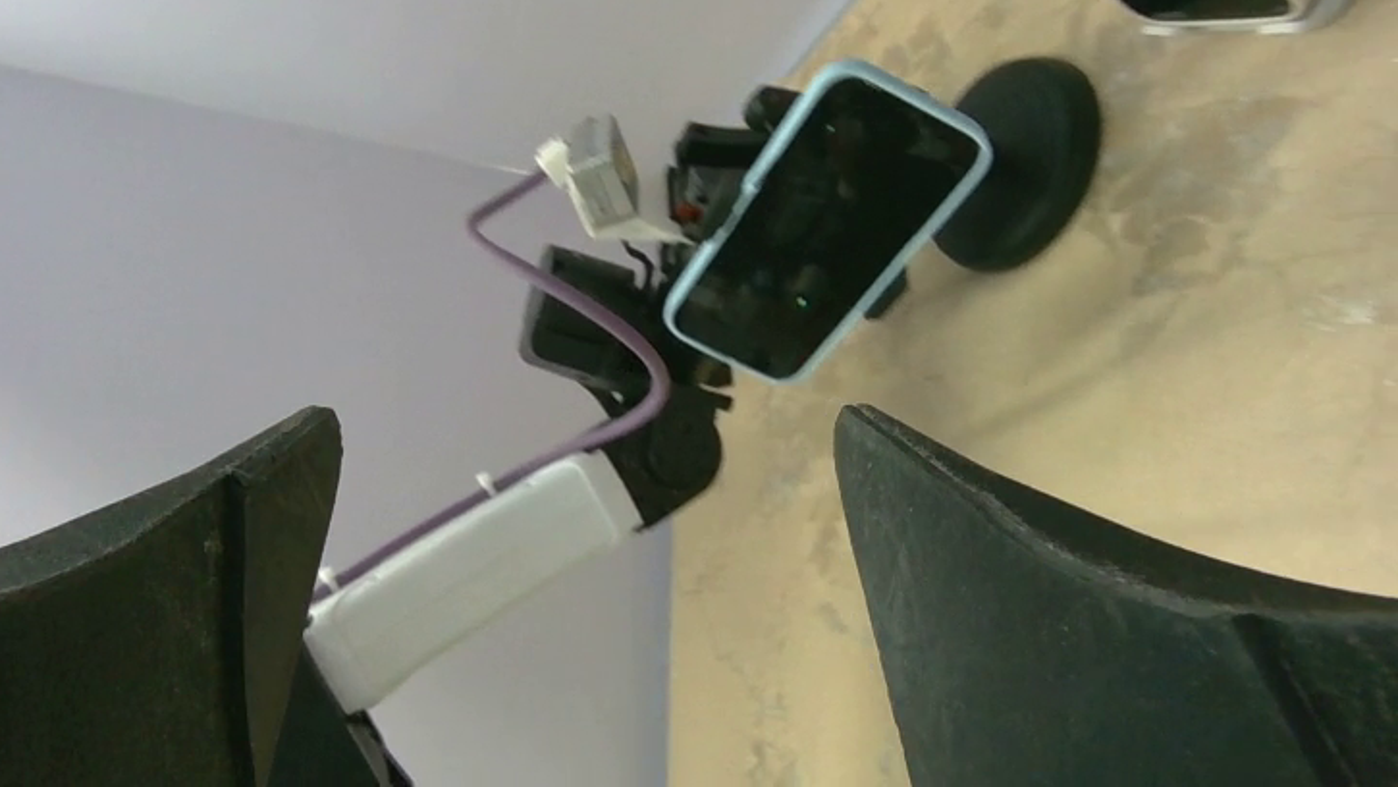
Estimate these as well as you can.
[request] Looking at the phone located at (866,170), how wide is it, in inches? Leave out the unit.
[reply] 3.2
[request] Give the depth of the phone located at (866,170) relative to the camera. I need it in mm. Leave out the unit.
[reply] 332
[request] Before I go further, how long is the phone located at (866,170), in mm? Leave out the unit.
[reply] 149
